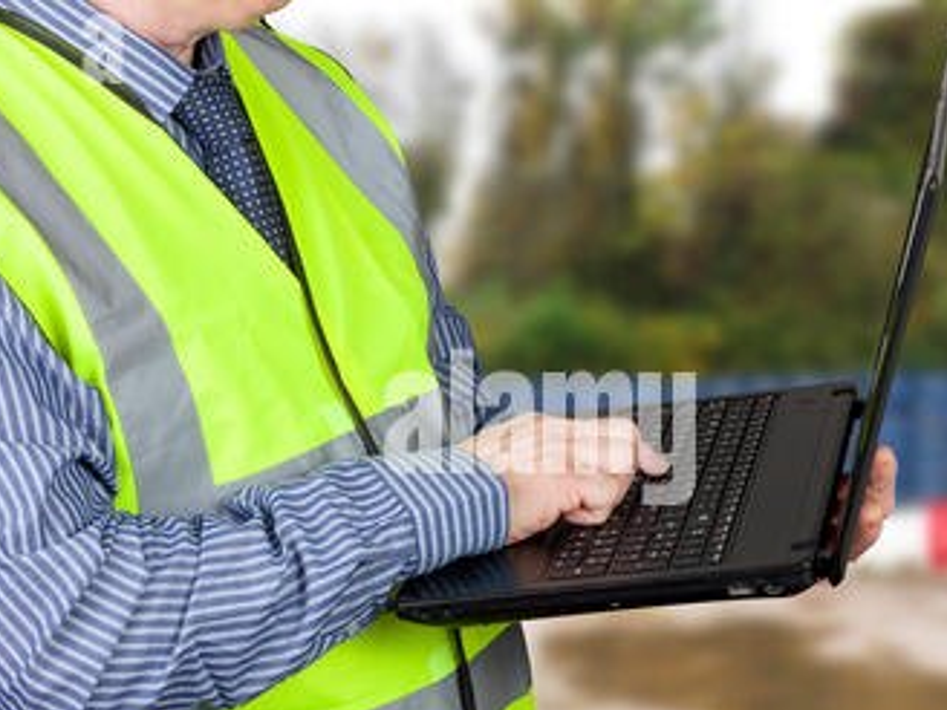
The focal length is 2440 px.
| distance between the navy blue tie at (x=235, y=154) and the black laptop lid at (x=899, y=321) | 0.4 m |
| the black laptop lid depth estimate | 1.2 m |
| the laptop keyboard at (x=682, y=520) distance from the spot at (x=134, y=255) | 0.3 m |
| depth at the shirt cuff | 1.2 m |
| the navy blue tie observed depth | 1.3 m |
